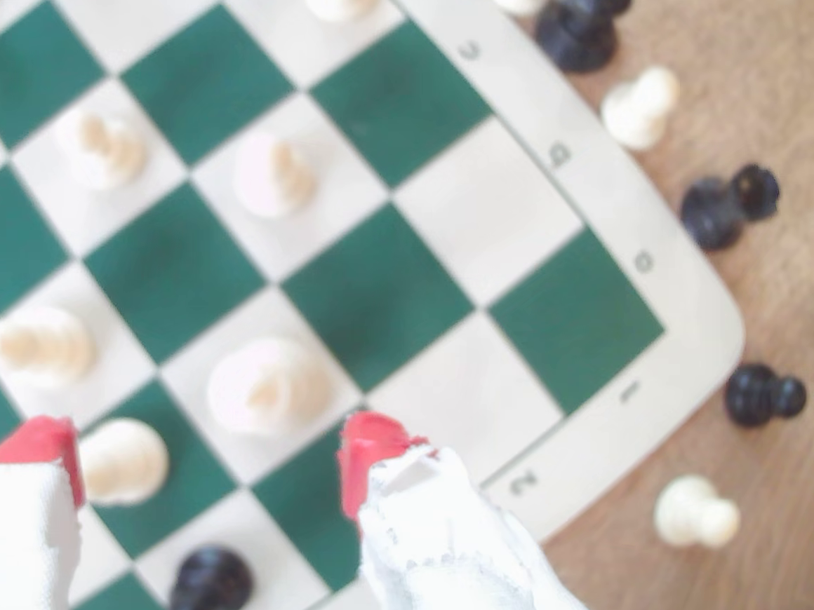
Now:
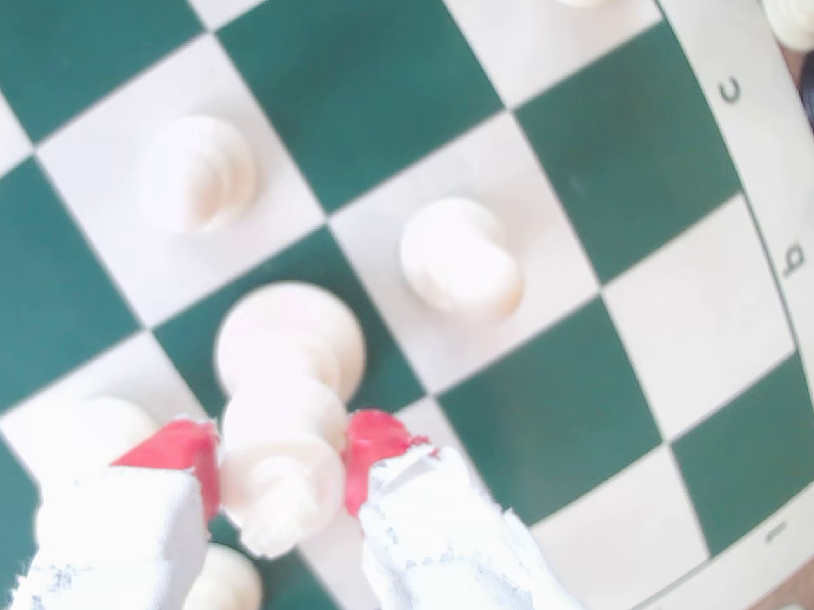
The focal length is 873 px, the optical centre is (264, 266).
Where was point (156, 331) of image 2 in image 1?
[84, 261]
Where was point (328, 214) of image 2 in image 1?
[190, 170]
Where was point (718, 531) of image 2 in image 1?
[564, 391]
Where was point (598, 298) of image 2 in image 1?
[389, 201]
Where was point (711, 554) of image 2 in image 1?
[565, 414]
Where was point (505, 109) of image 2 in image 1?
[299, 91]
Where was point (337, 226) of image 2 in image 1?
[196, 178]
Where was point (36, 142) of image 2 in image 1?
[10, 153]
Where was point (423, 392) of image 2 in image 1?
[267, 281]
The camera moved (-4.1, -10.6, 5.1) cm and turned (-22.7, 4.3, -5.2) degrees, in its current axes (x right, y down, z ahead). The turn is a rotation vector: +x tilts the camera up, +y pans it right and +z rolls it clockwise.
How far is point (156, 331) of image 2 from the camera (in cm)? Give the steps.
Match in image 1: (84, 261)
Lens distortion: small
Without the rotation = (84, 261) rotated by (22.7, -4.3, 5.2) degrees = (12, -131)
Parallax in y = -131 − 331 = -462 px
Pixels from centre = -131 − 266 = -397 px
Depth = (focal length × move down − pixels from centre × move ahead) / parallax = (873 × (-10.6) − (-397) × 5.1) / (-462) = (-9253.8 − (-2024.7)) / (-462) = -7229.1 / (-462) = 15.6 cm
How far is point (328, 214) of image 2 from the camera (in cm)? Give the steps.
Match in image 1: (190, 170)
Lens distortion: small
Without the rotation = (190, 170) rotated by (22.7, -4.3, 5.2) degrees = (136, -231)
Parallax in y = -231 − 214 = -445 px
Pixels from centre = -231 − 266 = -497 px
Depth = (focal length × move down − pixels from centre × move ahead) / parallax = (873 × (-10.6) − (-497) × 5.1) / (-445) = (-9253.8 − (-2534.7)) / (-445) = -6719.1 / (-445) = 15.1 cm
